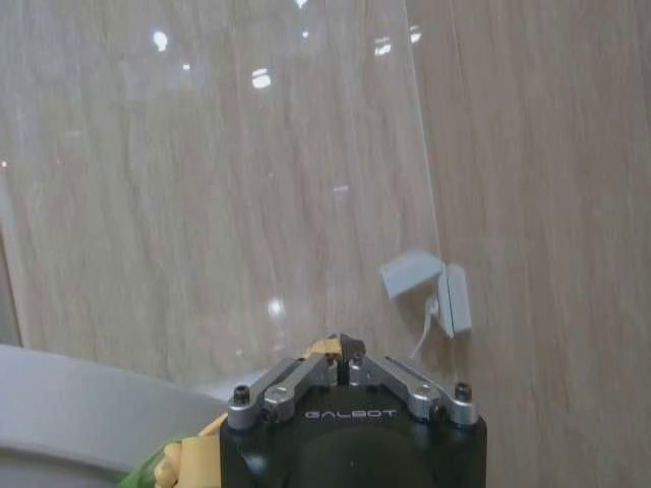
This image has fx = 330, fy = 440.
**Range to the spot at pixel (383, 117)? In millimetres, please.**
788 mm

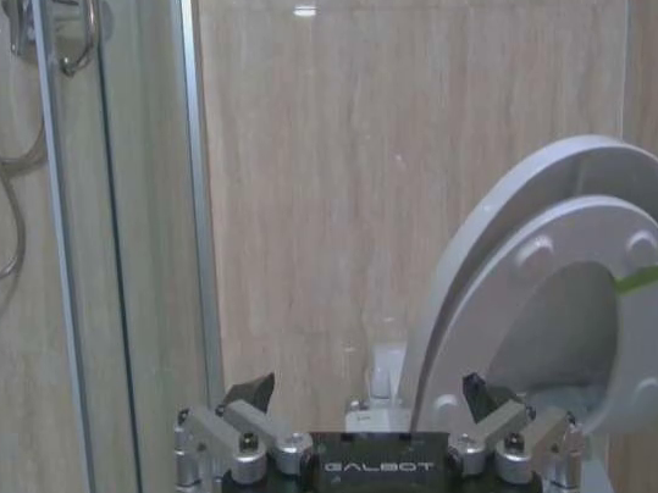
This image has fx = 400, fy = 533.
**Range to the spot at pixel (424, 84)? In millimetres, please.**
985 mm

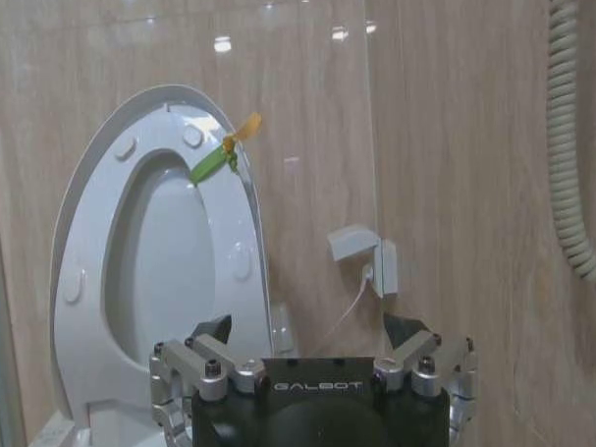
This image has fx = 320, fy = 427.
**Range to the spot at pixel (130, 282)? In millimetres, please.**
608 mm

